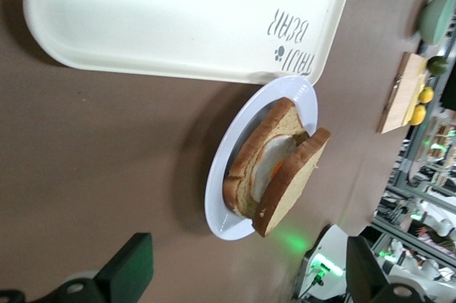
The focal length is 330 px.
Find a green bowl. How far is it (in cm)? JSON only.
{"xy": [435, 18], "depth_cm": 83.6}
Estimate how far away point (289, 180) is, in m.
0.34
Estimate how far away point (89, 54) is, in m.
0.22
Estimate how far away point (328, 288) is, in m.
0.85
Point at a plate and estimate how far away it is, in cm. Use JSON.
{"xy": [230, 227], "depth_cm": 39.7}
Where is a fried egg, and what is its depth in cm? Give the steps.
Position in the image: (278, 149)
Edge pixels: (251, 188), (288, 135)
Apparent size = √((288 - 251)² + (188 - 135)²) = 65 px
Real size ≈ 7.8 cm
Distance from the camera = focal length · real size / apparent size = 330 · 7.8 / 65 = 39.6 cm
